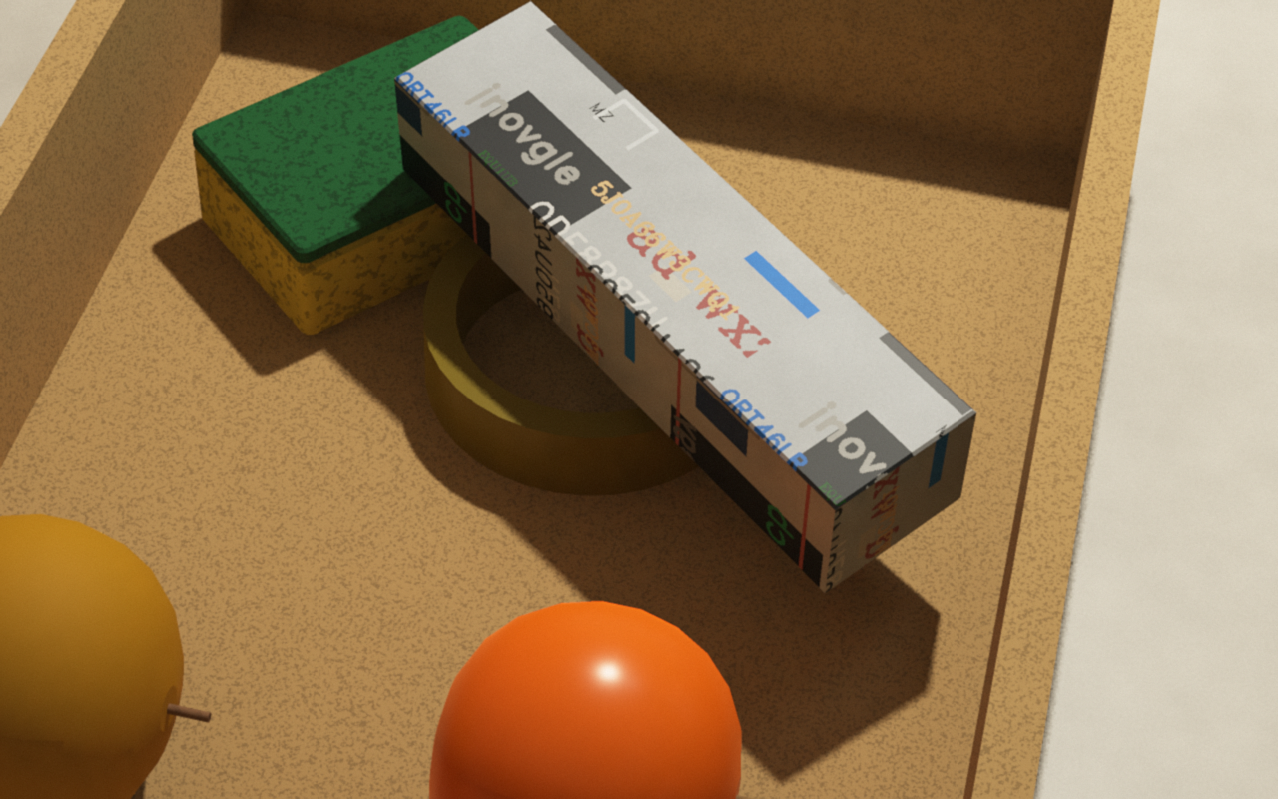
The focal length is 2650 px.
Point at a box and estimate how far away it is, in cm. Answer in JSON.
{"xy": [685, 295], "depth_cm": 68.6}
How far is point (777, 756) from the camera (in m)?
0.67
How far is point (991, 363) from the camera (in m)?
0.77
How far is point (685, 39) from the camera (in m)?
0.83
